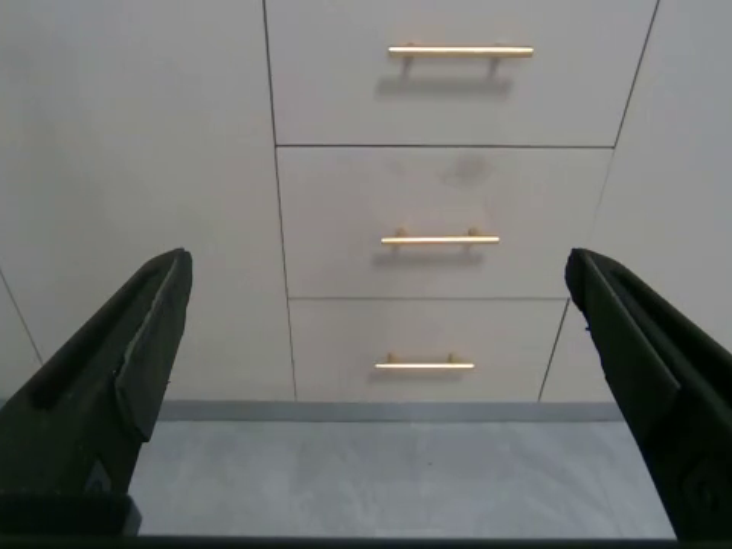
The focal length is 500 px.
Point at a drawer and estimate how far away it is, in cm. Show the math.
Position in the image: (356, 98)
Edge pixels: (272, 73), (633, 73)
Apparent size = 633 - 272 = 361 px
Actual size ≈ 39.4 cm
Depth = focal length * actual size / apparent size = 500 * 39.4 / 361 = 54.6 cm
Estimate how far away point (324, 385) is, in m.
0.806
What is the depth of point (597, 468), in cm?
81.6
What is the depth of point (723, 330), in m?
0.745
